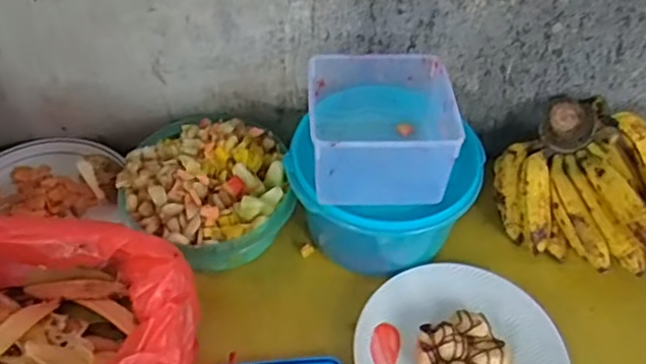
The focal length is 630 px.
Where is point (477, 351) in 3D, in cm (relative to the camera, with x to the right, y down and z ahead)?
(15.1, 16.5, 62.6)

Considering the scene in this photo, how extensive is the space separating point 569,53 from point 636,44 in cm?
7.3

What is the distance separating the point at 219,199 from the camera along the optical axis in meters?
0.665

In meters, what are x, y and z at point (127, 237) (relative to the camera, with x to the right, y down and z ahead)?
(-0.176, 0.050, 0.566)

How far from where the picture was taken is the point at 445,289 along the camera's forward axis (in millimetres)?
678

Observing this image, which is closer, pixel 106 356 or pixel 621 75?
pixel 106 356

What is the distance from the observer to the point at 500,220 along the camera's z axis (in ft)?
2.468

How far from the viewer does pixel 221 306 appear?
26.07 inches

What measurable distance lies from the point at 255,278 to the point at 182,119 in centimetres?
22.2

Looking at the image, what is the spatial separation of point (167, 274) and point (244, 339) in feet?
0.470

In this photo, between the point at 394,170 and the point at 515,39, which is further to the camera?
the point at 515,39

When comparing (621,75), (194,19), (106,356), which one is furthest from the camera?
(621,75)

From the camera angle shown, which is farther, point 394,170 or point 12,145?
point 12,145

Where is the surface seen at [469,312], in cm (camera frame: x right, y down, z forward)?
(14.9, 13.3, 65.1)

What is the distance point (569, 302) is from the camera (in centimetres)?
70.1

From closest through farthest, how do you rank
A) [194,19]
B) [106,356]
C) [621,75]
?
[106,356]
[194,19]
[621,75]

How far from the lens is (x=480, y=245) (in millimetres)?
769

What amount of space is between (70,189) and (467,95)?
1.601 feet

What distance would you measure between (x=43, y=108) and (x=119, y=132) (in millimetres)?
93

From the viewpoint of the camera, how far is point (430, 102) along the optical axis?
0.682 metres

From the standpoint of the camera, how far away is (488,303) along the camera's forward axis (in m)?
0.668

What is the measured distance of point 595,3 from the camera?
66.7cm

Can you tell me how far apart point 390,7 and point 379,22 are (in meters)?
0.022
